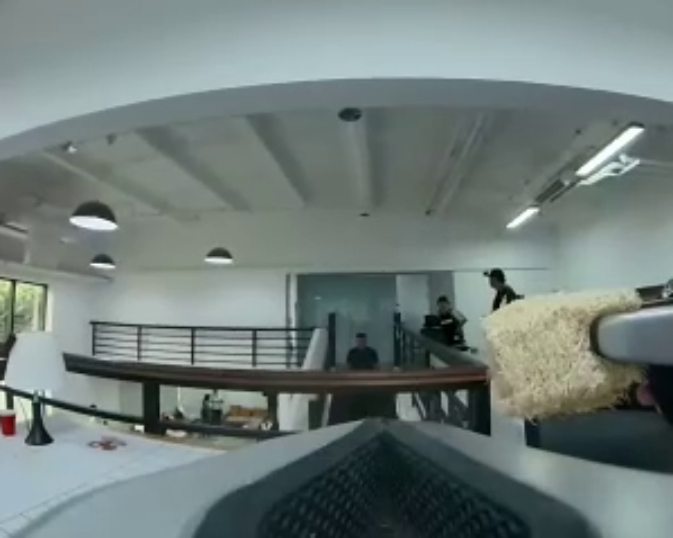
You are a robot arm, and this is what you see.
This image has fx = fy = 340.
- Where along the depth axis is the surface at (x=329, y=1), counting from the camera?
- About 137.0 cm
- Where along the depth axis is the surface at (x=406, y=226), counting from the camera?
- About 664.0 cm
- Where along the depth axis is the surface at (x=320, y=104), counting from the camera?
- About 150.4 cm
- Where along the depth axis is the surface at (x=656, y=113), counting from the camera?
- About 122.6 cm
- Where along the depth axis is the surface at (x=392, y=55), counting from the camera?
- About 129.8 cm
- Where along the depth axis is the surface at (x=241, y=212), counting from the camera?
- About 708.4 cm
